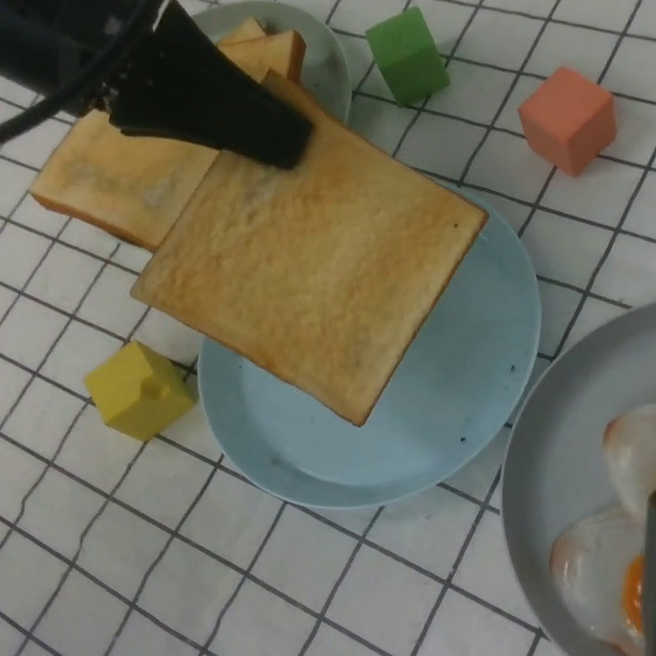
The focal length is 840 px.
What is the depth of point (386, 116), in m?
0.516
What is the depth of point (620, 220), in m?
0.442
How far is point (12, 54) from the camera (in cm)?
32.5
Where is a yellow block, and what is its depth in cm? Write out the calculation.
Pixel: (137, 388)
Edges: (102, 420), (175, 363)
Apparent size = √((175 − 102)² + (420 − 363)²) = 93 px
Physical size ≈ 5.1 cm
Distance = focal length × physical size ÷ apparent size = 840 × 5.1 ÷ 93 = 46.1 cm
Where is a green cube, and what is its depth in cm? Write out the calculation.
Pixel: (407, 56)
Edges: (380, 72), (435, 45)
Apparent size = √((435 − 380)² + (72 − 45)²) = 61 px
Physical size ≈ 3.5 cm
Distance = focal length × physical size ÷ apparent size = 840 × 3.5 ÷ 61 = 48.2 cm
